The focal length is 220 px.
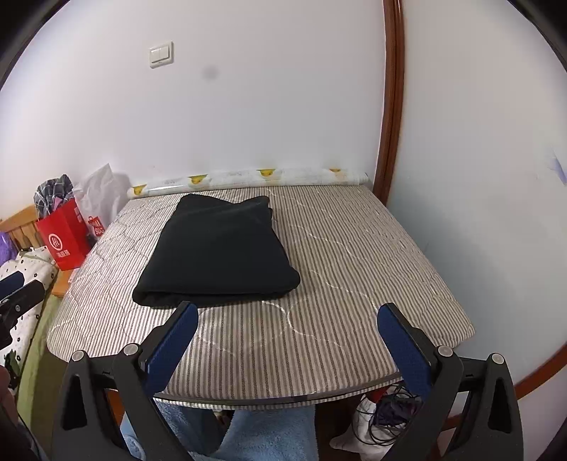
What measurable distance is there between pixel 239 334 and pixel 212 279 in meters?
0.107

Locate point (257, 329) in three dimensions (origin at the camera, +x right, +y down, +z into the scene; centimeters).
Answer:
(-5.0, 14.3, 33.3)

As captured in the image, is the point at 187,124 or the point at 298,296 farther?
the point at 187,124

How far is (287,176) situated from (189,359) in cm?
65.2

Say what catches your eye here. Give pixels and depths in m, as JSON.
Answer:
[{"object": "striped mattress", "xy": [354, 255], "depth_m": 0.481}]

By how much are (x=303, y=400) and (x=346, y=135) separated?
0.831m

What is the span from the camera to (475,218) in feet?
1.384

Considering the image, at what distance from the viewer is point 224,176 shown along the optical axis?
2.449 feet

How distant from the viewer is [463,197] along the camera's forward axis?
45.4 cm

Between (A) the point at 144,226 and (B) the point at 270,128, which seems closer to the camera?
(A) the point at 144,226

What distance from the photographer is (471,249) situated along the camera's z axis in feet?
1.448

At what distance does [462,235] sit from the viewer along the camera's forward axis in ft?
1.539

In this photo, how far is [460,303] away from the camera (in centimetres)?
47.2

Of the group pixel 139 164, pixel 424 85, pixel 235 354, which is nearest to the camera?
pixel 235 354

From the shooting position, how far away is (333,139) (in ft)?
2.473

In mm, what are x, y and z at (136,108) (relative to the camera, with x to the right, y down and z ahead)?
(-520, -456, 511)

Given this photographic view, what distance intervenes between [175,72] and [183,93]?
0.088m

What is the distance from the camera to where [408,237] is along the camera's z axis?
54.2 cm
